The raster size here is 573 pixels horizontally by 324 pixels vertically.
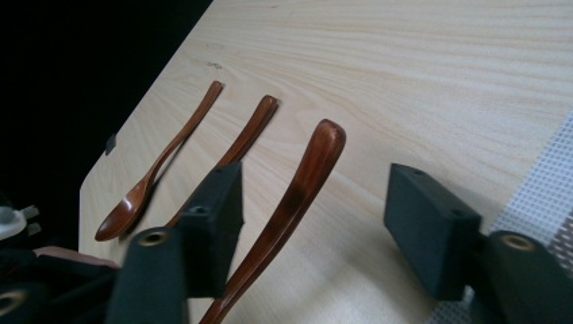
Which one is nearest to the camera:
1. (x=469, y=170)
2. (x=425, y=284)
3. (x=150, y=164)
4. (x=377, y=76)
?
(x=425, y=284)

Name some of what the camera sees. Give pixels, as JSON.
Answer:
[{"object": "glossy brown wooden spoon", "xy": [297, 196]}]

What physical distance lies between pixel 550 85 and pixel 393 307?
9.8 centimetres

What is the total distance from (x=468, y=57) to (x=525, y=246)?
0.330ft

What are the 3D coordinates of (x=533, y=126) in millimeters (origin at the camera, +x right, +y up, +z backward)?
(87, 13, -103)

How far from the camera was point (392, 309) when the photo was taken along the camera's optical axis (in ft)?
0.342

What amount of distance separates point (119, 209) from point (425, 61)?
274mm

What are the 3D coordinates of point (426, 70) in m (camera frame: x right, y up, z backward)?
(0.069, 0.045, -0.143)

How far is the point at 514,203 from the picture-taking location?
9.6 centimetres

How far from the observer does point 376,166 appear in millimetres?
137

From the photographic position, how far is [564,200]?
0.089 meters

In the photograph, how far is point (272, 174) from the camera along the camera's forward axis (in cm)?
18.1

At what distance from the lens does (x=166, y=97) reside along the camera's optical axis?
0.388 meters

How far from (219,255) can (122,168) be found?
35.0 centimetres

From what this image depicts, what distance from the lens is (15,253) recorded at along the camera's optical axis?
0.154 m

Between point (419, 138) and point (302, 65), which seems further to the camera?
point (302, 65)

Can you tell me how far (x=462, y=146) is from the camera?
116 millimetres

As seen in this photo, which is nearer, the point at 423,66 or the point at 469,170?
the point at 469,170
